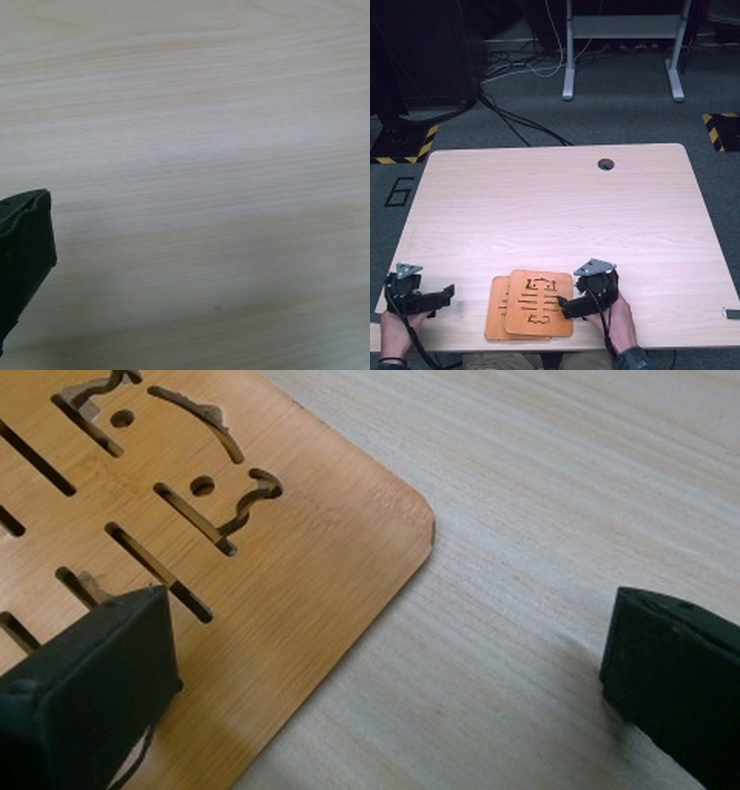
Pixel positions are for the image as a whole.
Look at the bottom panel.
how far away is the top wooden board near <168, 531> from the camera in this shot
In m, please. 0.105 meters
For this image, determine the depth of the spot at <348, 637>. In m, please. 0.102 meters
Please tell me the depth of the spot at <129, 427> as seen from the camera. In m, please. 0.113 meters
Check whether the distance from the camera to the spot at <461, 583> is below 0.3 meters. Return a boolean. True
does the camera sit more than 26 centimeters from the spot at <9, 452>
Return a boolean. False
